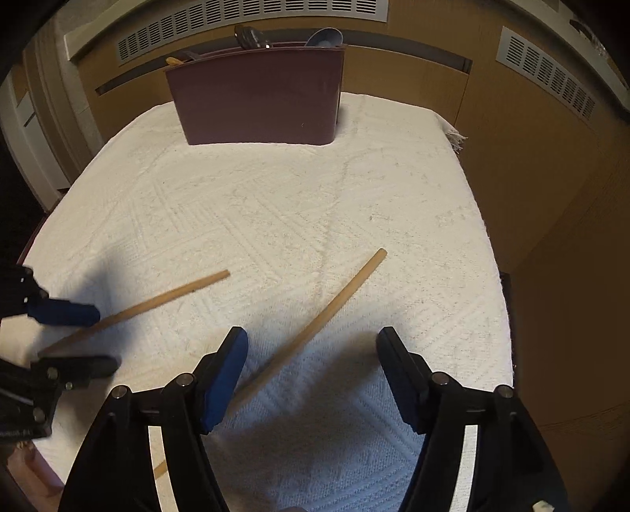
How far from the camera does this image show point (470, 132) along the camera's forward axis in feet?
1.086

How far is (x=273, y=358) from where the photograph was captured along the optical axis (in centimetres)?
11.6

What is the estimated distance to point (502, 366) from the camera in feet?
0.352

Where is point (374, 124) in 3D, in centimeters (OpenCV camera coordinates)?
(7.6, -17.8, 25.8)

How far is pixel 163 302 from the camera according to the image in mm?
131

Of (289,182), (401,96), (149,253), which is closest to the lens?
(149,253)

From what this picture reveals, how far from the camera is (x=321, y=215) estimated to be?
169mm

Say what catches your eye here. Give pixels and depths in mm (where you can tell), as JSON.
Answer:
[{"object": "white textured cloth", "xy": [315, 205], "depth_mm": 174}, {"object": "spoon bowl", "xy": [324, 38]}]

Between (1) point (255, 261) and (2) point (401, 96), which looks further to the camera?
(2) point (401, 96)

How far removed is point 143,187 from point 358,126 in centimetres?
25.2

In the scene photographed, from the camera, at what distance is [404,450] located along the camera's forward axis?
8.8 cm

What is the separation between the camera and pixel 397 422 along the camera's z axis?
97mm

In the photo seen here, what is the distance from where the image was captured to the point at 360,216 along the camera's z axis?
0.169m

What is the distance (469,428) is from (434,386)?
2.68 inches

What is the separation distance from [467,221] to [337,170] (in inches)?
4.75

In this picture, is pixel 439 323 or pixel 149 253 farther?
pixel 149 253

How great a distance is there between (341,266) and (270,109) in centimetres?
16.9

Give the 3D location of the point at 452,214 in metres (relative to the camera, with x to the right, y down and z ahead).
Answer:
(0.115, -0.044, 0.174)
